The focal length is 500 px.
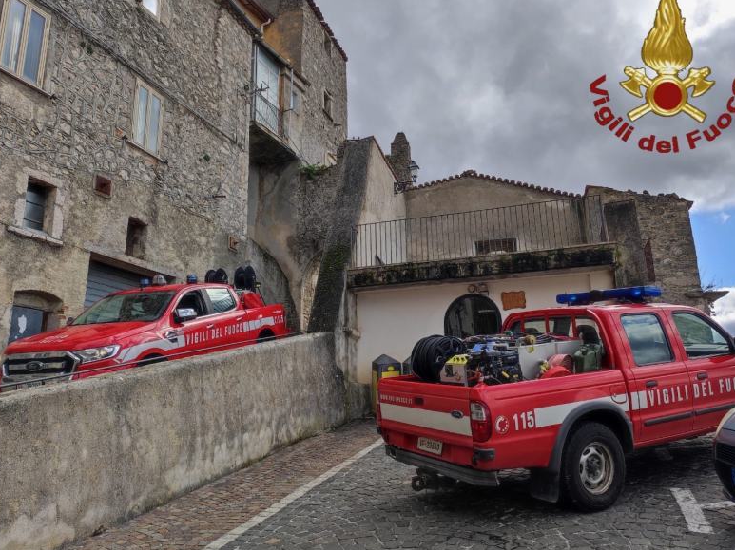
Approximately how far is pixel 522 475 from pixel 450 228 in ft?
42.8

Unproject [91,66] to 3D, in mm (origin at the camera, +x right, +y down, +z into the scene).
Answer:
(-5920, -4470, 10760)

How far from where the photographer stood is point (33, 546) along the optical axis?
160 inches

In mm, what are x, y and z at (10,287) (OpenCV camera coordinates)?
(-6179, 214, 8694)

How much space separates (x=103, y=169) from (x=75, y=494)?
8.24 meters

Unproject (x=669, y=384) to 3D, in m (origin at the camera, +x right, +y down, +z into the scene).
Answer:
(2.95, 1.07, 4.94)

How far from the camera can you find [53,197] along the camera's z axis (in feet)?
31.6

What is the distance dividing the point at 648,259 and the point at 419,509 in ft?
55.4

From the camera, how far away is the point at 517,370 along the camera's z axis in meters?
4.52

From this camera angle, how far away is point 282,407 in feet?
25.5

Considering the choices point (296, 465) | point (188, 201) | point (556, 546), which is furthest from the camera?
point (188, 201)

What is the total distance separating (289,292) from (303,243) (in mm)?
1750

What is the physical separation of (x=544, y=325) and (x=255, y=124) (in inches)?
530

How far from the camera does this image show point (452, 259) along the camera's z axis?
11.0 m

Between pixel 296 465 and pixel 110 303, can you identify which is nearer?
pixel 296 465

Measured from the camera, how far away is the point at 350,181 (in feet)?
43.8

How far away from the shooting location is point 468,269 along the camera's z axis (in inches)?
424

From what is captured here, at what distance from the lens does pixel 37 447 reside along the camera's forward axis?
420 centimetres

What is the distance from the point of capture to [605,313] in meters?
5.01

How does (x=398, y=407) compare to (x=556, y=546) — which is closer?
(x=556, y=546)

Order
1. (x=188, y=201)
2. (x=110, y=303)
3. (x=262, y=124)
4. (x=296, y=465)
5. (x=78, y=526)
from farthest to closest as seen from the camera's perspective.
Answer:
(x=262, y=124) > (x=188, y=201) > (x=110, y=303) > (x=296, y=465) > (x=78, y=526)

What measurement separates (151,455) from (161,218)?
8.29 metres
